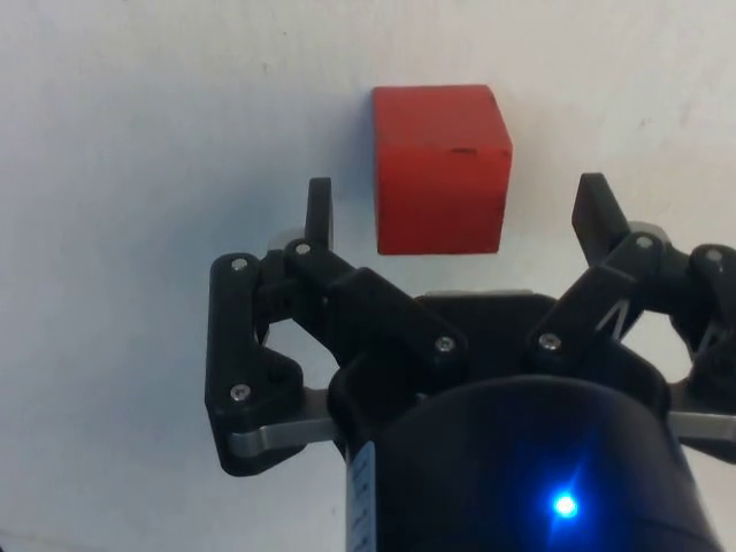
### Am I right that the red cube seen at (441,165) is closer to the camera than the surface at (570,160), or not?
Yes.

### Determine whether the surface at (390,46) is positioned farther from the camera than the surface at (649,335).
No.

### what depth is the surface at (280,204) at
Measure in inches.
12.7

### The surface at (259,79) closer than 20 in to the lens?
Yes.

